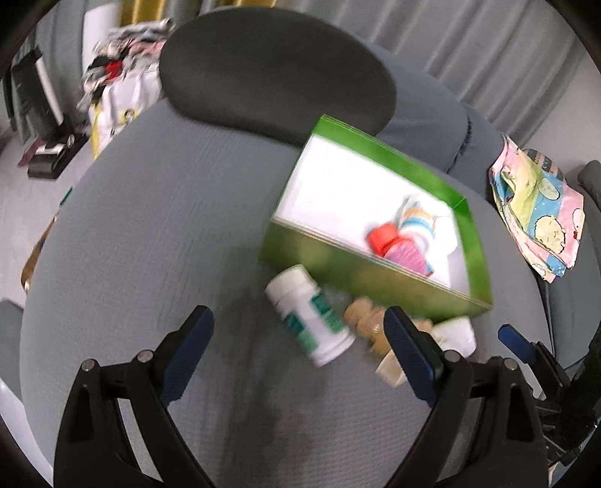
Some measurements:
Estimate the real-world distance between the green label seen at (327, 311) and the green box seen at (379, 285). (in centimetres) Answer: It comes to 5.9 centimetres.
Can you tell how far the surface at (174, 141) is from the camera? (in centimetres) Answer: I'd say 26.9 centimetres.
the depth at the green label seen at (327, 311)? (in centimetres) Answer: The green label seen at (327, 311) sits about 18.0 centimetres away.
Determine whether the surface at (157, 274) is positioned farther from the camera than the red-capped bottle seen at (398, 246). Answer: No.
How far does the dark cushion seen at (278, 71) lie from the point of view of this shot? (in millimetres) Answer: Its depth is about 271 millimetres.
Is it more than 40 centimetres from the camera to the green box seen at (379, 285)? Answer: No.
